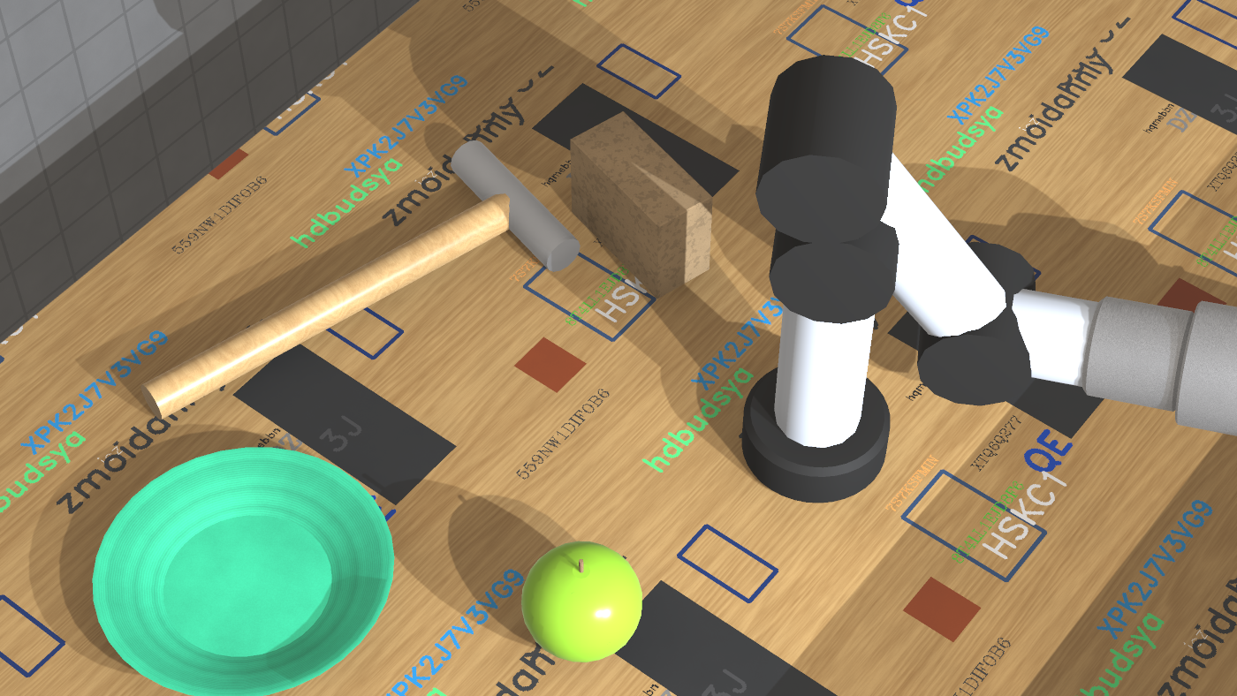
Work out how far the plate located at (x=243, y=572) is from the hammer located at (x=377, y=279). 0.22 m or so.
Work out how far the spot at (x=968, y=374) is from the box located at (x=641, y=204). 0.23 m or so.
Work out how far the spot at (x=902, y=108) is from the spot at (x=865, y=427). 0.31 m or so.
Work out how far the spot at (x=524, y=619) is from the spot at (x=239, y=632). 0.17 m or so.
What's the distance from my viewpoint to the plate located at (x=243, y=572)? Roughly 1.35 m from the viewpoint.
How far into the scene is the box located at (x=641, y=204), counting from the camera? The box located at (x=641, y=204) sits about 1.45 m away.
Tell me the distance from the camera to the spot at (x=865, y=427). 1.38 m, roughly.
